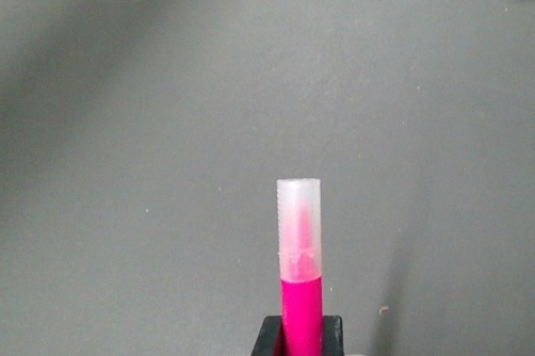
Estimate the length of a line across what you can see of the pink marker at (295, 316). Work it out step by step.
Actual size ≈ 1.4 cm
Opposite edges: (282, 317), (321, 316)
Size in pixels = √((321 − 282)² + (317 − 316)²) = 39 px
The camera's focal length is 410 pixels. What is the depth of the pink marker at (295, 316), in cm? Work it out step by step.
Depth = focal length × actual size ÷ size in pixels = 410 × 1.4 ÷ 39 = 14.7 cm
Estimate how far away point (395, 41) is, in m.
0.473
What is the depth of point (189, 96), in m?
0.431
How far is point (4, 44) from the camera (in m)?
0.457
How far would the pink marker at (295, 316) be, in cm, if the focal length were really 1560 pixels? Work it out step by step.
Depth = focal length × actual size ÷ size in pixels = 1560 × 1.4 ÷ 39 = 56.0 cm
